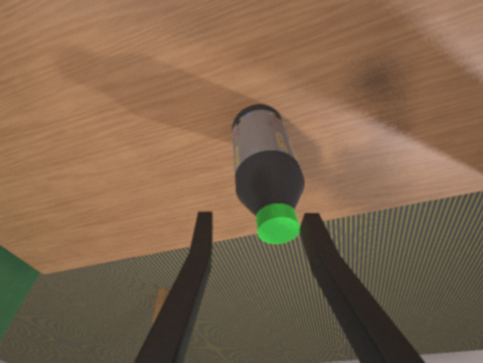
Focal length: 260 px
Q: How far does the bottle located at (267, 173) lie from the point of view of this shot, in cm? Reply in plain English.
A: Relative to the camera, the bottle located at (267, 173) sits at a depth of 19.9 cm.
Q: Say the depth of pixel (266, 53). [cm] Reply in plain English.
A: Measured from the camera, pixel (266, 53) is 24.9 cm away.
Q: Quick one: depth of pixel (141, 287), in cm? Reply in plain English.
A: Pixel (141, 287) is at a depth of 224.7 cm.
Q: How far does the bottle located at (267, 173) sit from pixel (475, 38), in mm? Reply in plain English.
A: The real-world distance between pixel (475, 38) and the bottle located at (267, 173) is approximately 236 mm.
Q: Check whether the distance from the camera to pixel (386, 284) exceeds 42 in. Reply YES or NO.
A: YES
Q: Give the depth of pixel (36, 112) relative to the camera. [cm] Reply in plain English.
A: In this image, the depth of pixel (36, 112) is roughly 26.7 cm.
